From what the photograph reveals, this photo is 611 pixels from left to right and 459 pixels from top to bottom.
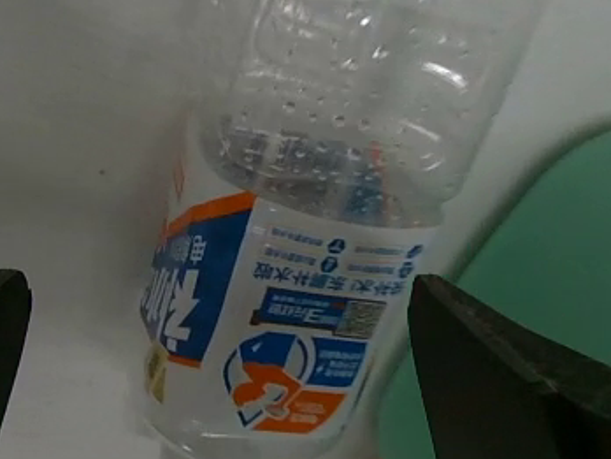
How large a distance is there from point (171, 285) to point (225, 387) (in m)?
0.030

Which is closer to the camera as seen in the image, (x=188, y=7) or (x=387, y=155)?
(x=188, y=7)

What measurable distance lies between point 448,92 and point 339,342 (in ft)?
0.296

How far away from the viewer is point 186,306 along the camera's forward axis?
0.550ft

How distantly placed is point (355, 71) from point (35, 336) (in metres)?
0.138

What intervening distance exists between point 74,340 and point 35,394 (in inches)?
1.12

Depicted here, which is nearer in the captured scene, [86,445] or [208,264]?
[208,264]

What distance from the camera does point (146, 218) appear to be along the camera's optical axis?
0.709ft

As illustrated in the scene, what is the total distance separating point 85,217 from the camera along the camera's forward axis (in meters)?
0.210

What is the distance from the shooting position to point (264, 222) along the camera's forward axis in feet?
0.508

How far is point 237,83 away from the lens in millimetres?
200

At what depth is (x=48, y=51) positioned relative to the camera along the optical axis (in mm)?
181

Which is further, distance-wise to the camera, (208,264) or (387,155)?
(387,155)

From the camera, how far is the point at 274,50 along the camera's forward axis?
7.80 inches

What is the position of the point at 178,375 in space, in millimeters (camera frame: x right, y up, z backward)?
(-33, -37, -174)

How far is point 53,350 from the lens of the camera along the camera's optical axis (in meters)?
0.234

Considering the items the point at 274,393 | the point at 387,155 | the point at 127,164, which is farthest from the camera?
the point at 387,155

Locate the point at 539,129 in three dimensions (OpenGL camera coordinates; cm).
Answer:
(7.8, 3.4, -23.7)

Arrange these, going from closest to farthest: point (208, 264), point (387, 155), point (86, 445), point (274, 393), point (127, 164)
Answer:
point (208, 264) → point (274, 393) → point (127, 164) → point (387, 155) → point (86, 445)

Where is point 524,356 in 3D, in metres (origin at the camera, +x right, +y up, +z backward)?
(0.030, -0.018, -0.099)

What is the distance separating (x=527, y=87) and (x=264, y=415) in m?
0.133

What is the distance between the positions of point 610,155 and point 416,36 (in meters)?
0.076

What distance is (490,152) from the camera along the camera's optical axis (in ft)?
0.776
